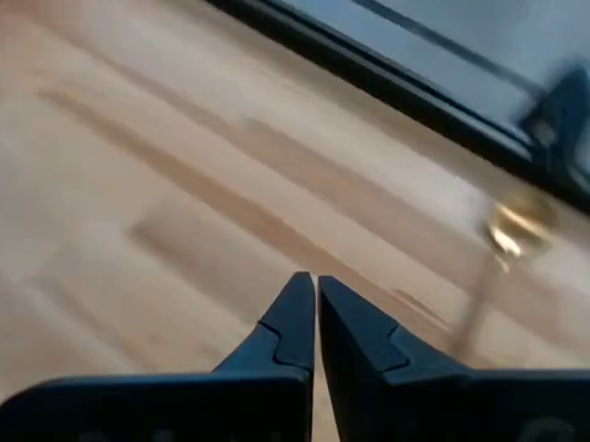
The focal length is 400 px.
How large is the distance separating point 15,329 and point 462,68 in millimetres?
1595

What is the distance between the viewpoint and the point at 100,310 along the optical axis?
0.673 feet

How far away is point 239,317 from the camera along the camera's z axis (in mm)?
212

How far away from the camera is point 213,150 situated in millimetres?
257

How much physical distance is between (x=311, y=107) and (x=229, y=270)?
0.13m

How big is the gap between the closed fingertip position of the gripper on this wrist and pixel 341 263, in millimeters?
126

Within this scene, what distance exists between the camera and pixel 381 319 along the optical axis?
7.6 centimetres

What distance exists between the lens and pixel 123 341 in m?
0.20

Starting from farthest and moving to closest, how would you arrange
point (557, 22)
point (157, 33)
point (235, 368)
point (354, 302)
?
point (557, 22) → point (157, 33) → point (354, 302) → point (235, 368)

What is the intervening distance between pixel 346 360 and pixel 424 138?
23.9 cm

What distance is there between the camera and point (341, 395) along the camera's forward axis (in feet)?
0.26

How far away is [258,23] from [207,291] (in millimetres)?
211

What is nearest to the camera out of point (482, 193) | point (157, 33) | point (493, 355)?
point (493, 355)

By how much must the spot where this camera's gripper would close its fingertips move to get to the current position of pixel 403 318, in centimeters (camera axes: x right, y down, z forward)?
(5.2, 3.6, 11.4)

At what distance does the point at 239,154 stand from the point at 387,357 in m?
0.21

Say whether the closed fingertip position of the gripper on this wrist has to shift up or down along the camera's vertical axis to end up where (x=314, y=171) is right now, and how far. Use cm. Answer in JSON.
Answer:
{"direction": "up", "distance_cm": 5.1}

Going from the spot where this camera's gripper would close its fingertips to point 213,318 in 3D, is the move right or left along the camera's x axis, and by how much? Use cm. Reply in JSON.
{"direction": "left", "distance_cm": 5.2}

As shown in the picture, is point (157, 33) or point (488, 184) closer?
point (488, 184)

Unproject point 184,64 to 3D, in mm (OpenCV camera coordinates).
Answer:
(-80, -114, 287)

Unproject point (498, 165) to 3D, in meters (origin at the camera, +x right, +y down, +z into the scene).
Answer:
(0.140, -0.039, 0.277)

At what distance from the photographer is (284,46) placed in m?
0.30

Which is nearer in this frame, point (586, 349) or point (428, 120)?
point (586, 349)

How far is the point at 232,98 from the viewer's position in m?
0.28

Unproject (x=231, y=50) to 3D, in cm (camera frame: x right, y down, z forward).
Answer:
(-4.8, -12.8, 29.8)

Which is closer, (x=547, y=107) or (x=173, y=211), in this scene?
(x=173, y=211)

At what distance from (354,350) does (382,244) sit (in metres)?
0.18

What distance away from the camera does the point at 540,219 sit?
262mm
